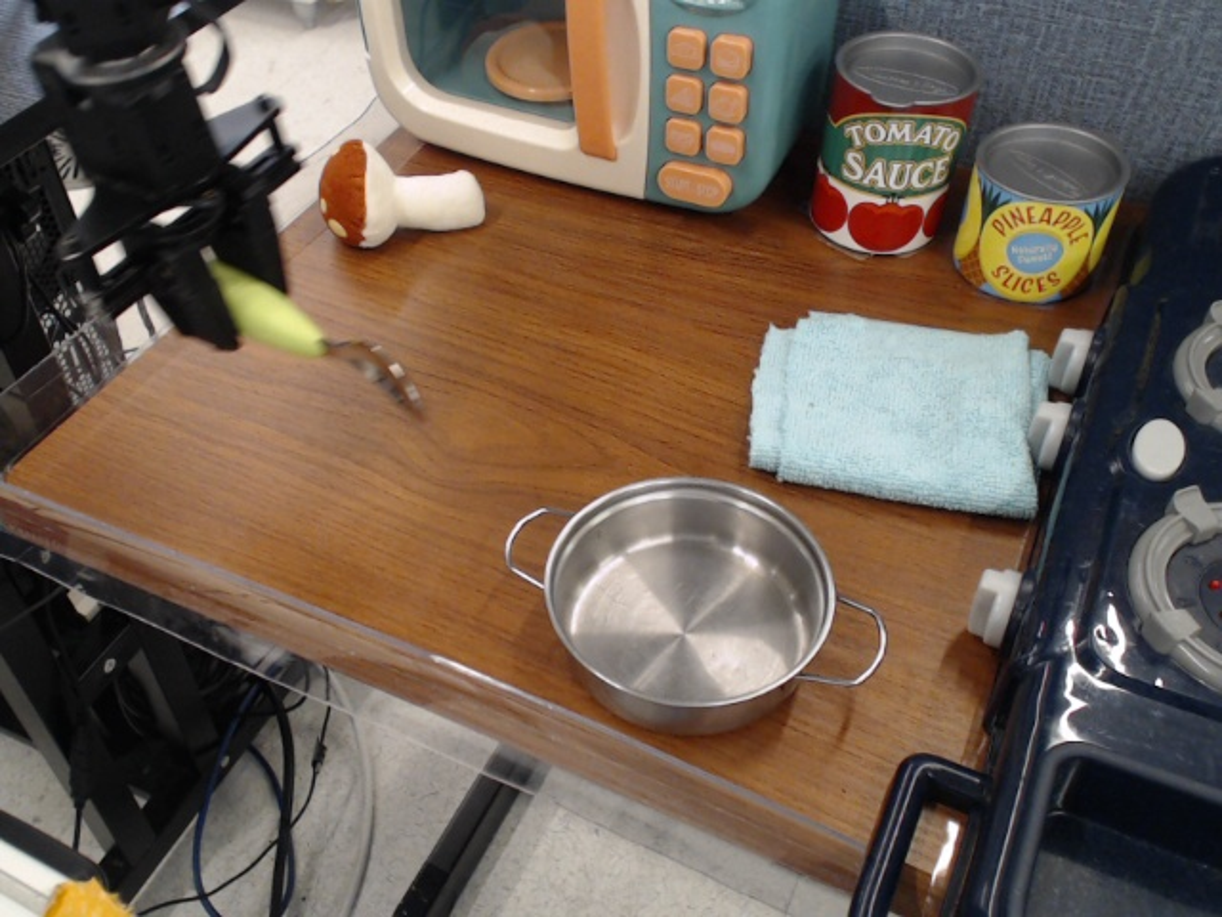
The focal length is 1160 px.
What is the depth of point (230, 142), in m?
0.41
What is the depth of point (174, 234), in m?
0.41
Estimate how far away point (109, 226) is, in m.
0.38
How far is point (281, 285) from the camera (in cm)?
44.8
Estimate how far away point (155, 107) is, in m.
0.37
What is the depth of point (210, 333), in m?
0.42
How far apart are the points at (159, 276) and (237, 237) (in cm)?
4.3
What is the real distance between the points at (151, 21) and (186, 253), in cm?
7.7
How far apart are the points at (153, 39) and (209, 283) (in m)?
0.09
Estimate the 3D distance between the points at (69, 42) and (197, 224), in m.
0.07
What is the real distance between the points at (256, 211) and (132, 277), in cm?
5.2
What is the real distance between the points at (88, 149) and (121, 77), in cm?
4.9
